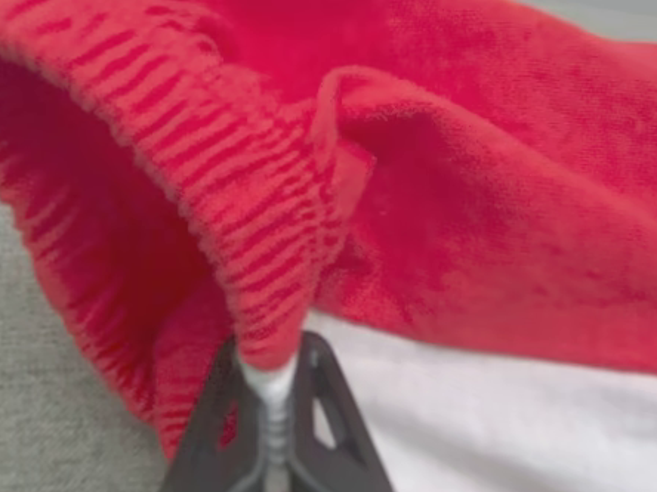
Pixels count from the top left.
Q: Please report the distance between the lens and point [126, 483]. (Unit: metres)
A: Looking through the camera, point [126, 483] is about 0.121 metres away.
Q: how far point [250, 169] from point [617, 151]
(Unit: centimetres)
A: A string stretched from point [250, 169] to point [617, 151] would measure 7.9 centimetres.
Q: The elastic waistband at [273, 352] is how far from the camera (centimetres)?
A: The elastic waistband at [273, 352] has a depth from the camera of 8.8 centimetres.
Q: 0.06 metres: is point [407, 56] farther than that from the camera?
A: Yes
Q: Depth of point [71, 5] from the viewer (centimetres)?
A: Along the camera's viewing axis, point [71, 5] is 8.5 centimetres out.
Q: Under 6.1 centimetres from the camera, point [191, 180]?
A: No
